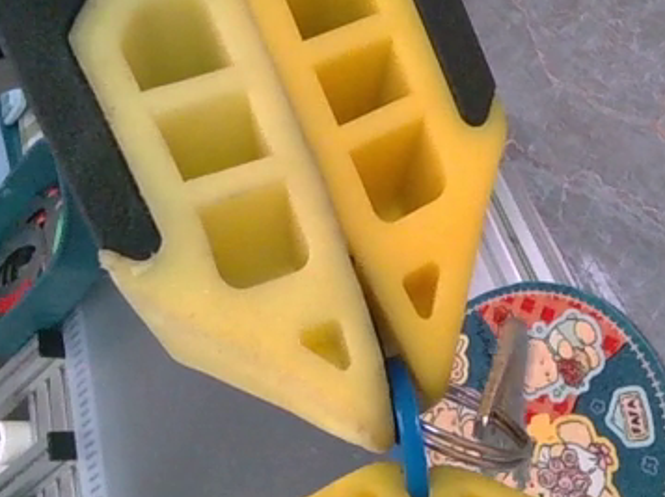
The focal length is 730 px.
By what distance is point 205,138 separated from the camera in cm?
8.6

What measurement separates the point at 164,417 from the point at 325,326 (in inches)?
23.92

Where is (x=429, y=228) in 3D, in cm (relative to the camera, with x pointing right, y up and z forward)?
(1.2, 0.2, 8.7)

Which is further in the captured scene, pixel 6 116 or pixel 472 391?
pixel 6 116

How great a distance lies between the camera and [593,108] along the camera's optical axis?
414mm

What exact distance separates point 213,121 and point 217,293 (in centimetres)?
2.0

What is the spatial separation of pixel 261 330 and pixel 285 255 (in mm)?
14

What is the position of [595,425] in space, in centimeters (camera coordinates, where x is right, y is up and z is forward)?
(14.0, -9.5, 37.7)

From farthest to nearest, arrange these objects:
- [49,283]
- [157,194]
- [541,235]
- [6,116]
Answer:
[6,116]
[49,283]
[541,235]
[157,194]

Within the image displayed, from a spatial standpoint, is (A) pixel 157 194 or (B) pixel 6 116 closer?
(A) pixel 157 194

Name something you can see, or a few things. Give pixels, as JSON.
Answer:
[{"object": "keyring", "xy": [470, 430]}]

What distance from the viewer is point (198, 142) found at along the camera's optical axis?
0.087m

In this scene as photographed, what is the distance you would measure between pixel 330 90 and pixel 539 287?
13.83 inches

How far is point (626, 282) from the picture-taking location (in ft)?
1.249

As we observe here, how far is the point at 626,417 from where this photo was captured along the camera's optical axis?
1.194 ft

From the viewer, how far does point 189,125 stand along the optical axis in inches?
3.31

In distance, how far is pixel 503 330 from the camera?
1.388 feet

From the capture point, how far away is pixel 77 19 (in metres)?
0.081
